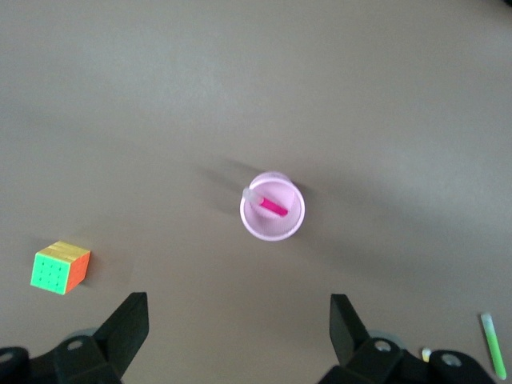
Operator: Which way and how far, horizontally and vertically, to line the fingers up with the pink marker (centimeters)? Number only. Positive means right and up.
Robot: (+0.1, +4.0)
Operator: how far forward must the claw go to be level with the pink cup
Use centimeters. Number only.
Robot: 31.9
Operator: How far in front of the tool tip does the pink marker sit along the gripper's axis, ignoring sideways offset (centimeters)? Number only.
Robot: 25.6
